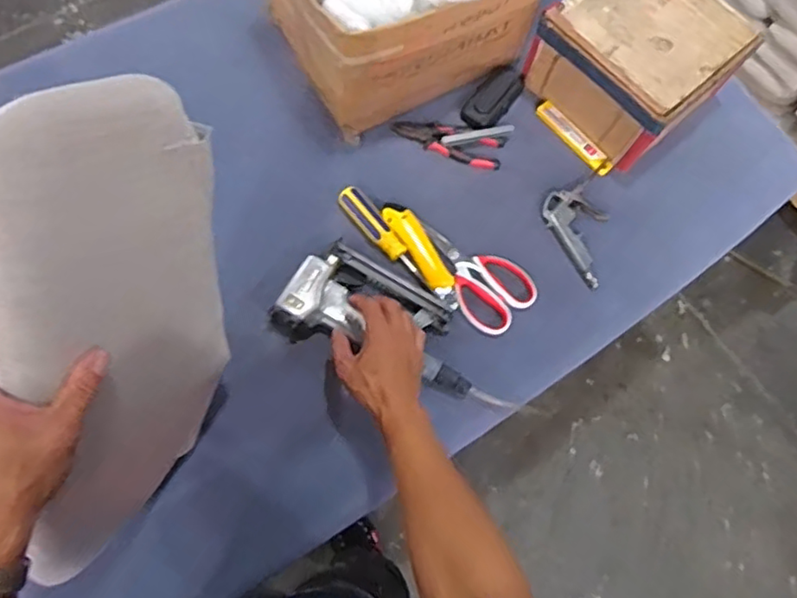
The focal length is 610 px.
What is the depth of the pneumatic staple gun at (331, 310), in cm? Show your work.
Opposite edges: (269, 319), (471, 384)
Actual span across the view ≈ 26.2 cm
Span in the image = sqrt((471 - 269)^2 + (384 - 319)^2) = 212 px
Distance = focal length * actual span / span in the image = 610 * 26.2 / 212 = 75.4 cm
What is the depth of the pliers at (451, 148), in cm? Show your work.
Opposite edges: (389, 126), (513, 131)
Actual span across the view ≈ 17.3 cm
Span in the image = sqrt((513 - 389)^2 + (131 - 126)^2) = 124 px
Distance = focal length * actual span / span in the image = 610 * 17.3 / 124 = 85.1 cm
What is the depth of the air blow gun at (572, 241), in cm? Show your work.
Opposite edges: (566, 187), (595, 289)
Actual span across the view ≈ 14.4 cm
Span in the image = sqrt((595 - 566)^2 + (289 - 187)^2) = 106 px
Distance = focal length * actual span / span in the image = 610 * 14.4 / 106 = 82.9 cm
